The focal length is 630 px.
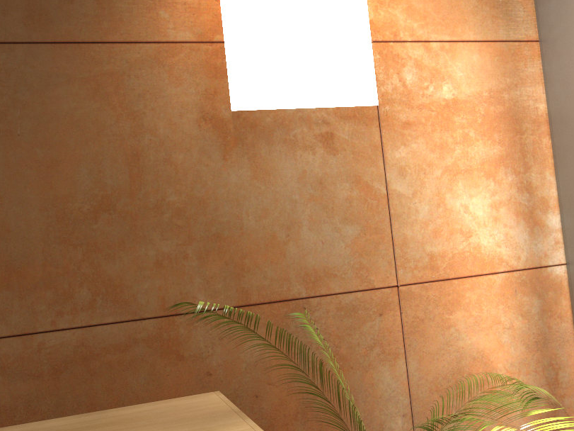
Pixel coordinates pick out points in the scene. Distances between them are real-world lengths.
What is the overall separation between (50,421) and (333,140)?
1.41 metres

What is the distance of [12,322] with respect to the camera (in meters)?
2.02

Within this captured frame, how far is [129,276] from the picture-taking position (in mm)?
2150

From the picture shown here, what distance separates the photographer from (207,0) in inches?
91.3

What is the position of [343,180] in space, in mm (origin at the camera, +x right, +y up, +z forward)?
(218, 135, 2428)

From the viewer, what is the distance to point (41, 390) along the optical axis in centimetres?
203

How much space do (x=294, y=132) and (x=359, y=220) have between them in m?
0.42

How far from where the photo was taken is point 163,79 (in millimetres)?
2244

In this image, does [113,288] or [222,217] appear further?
[222,217]

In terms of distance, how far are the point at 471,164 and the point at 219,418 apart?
4.85ft

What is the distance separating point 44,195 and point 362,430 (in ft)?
4.41

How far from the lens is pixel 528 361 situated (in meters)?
2.62

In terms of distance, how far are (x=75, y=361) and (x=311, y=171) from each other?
1.08m

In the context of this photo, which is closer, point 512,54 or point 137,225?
point 137,225

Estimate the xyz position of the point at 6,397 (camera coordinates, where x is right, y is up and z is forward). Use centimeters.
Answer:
(-91, -59, 200)

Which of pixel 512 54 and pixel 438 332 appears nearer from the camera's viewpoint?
pixel 438 332

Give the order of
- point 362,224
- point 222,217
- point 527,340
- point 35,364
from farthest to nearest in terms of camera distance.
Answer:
point 527,340
point 362,224
point 222,217
point 35,364

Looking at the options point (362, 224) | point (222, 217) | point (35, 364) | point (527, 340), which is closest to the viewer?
point (35, 364)

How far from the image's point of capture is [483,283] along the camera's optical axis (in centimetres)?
258

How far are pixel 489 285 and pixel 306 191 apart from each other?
2.86ft

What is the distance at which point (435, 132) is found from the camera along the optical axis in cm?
257

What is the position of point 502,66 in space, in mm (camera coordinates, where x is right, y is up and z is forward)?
(917, 633, 2701)

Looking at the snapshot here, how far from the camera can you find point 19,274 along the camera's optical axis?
2.04 meters
